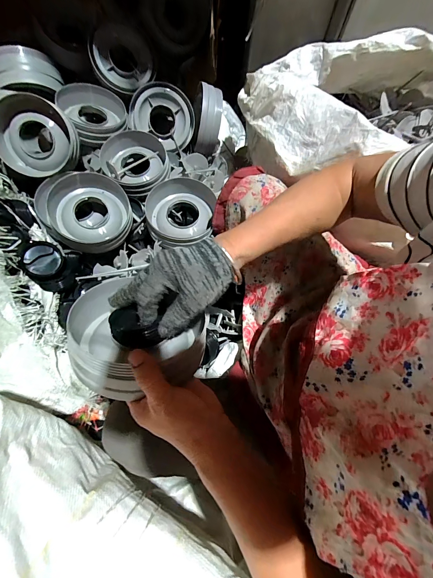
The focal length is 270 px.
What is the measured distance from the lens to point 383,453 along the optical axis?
7.18 inches

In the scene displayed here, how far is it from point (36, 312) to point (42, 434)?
231mm

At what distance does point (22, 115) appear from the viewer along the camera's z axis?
57.7 cm

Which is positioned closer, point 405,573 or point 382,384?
point 405,573

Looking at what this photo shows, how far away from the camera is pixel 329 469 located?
0.696 ft

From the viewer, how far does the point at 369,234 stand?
1.591ft

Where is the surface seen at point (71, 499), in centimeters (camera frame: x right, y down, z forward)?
(-14.0, 20.4, 25.9)

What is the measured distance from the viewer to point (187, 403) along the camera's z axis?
0.819ft

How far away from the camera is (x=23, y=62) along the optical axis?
0.653 meters

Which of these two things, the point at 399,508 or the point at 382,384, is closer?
the point at 399,508

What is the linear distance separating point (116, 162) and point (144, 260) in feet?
1.015

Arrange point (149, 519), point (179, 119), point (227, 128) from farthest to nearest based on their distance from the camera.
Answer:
1. point (227, 128)
2. point (179, 119)
3. point (149, 519)

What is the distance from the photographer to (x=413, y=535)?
14.6 cm

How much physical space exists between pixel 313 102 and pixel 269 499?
22.96 inches

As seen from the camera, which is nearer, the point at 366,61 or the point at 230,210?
the point at 230,210

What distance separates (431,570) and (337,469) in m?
0.069

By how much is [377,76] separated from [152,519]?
0.903m

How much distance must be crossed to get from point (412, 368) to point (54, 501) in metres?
0.332

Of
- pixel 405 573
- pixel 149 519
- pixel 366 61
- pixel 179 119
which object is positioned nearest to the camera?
pixel 405 573

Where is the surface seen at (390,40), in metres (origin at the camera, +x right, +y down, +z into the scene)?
(0.336, -0.481, 0.517)

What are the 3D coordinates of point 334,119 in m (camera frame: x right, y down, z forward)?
(0.199, -0.287, 0.452)

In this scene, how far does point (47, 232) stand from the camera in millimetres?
599

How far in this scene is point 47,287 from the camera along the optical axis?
20.85 inches
